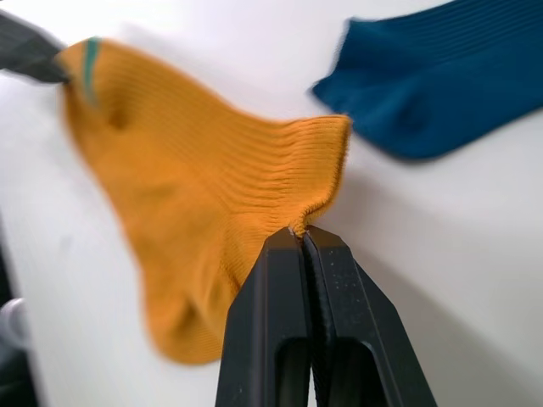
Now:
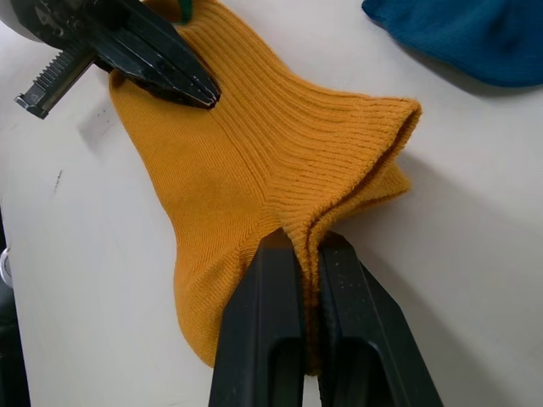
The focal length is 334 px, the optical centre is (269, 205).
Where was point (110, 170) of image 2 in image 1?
[114, 236]
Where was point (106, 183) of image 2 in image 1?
[112, 248]
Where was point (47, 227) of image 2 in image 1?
[61, 290]
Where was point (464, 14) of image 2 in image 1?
[383, 103]
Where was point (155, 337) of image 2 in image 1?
[166, 377]
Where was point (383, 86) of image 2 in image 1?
hidden
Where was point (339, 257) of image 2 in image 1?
on the gripper
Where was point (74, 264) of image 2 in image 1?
[89, 321]
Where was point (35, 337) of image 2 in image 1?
[58, 389]
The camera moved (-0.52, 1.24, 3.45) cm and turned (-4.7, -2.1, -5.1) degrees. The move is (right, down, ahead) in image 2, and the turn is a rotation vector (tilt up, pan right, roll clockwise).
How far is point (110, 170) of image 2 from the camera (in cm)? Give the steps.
Same point in image 1: (114, 236)
Lens distortion: small
With the camera's turn undone = (114, 236) rotated by (4.7, 2.1, 5.1) degrees = (128, 195)
Shift in y = 195 - 170 = 25 px
Pixels from centre = 195 - 205 = -10 px
Depth = (focal length * move down - pixels from centre * move ahead) / shift = (334 * 1.24 - (-10) * 3.45) / 25 = (414.16 - (-34.5)) / 25 = 448.66 / 25 = 17.9 cm
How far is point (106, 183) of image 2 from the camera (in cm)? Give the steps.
Same point in image 1: (112, 248)
Lens distortion: small
With the camera's turn undone = (112, 248) rotated by (4.7, 2.1, 5.1) degrees = (126, 207)
Shift in y = 207 - 183 = 24 px
Pixels from centre = 207 - 205 = 2 px
Depth = (focal length * move down - pixels from centre * move ahead) / shift = (334 * 1.24 - 2 * 3.45) / 24 = (414.16 - 6.9) / 24 = 407.26 / 24 = 17.0 cm
